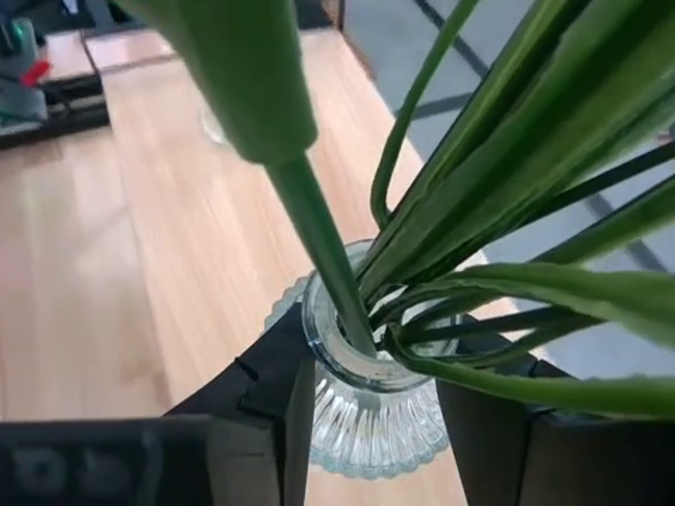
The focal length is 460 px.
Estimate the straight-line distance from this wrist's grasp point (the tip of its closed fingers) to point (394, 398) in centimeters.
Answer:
1.7

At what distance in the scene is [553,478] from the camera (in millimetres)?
56

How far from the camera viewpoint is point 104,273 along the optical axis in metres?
0.428

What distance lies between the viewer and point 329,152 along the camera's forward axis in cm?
32.9

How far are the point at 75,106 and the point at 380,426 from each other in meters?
0.544

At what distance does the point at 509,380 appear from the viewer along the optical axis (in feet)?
0.218

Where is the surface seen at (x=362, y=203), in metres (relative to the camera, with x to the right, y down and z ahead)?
(0.016, -0.034, 0.307)

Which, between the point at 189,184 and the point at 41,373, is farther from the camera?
the point at 41,373

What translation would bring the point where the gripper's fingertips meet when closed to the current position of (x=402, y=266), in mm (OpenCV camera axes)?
(0, -15, -28)

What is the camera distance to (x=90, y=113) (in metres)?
0.506

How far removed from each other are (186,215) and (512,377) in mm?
260

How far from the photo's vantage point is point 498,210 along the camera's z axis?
2.68 inches

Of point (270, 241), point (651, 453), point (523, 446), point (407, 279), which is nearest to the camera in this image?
point (651, 453)

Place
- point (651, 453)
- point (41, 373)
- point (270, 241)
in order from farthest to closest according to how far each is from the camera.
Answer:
point (41, 373), point (270, 241), point (651, 453)

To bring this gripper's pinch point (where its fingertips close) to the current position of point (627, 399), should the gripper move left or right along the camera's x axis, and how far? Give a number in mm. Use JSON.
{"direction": "right", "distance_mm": 22}

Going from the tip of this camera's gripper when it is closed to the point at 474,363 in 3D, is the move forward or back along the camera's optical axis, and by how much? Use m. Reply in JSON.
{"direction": "back", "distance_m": 0.032}

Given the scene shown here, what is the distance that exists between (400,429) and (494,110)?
7.7 centimetres

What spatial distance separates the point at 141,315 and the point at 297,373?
0.375m

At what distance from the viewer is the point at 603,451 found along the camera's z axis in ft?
0.152

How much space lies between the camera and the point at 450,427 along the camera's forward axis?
91 mm

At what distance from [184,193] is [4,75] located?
13.25 inches

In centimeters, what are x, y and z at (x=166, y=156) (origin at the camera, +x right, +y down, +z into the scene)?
(-11.9, -6.7, 31.7)

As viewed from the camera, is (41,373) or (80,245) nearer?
(41,373)

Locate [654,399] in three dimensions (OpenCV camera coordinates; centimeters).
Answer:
(3.5, 1.6, 4.9)

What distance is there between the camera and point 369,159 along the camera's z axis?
32.7 centimetres

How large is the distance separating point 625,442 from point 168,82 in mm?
383
